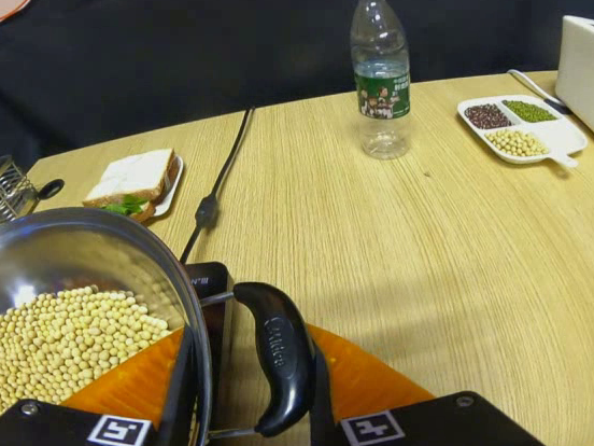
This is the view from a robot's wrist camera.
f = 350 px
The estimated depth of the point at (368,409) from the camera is 83mm.
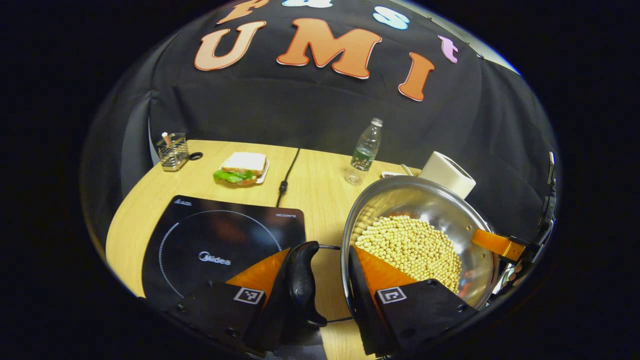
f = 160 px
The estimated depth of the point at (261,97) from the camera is 507mm.
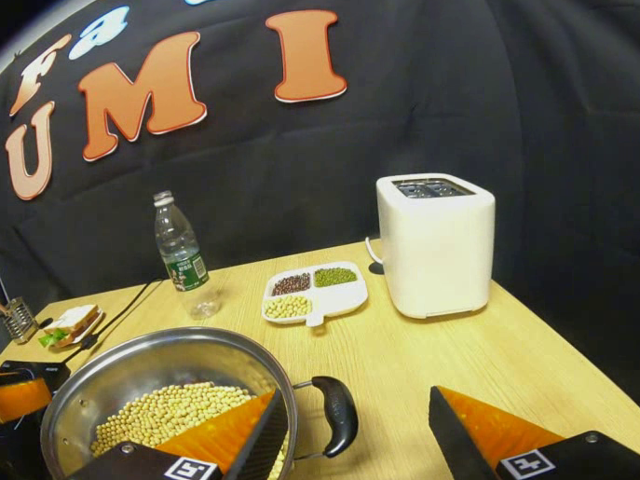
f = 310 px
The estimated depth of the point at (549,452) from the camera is 47mm.
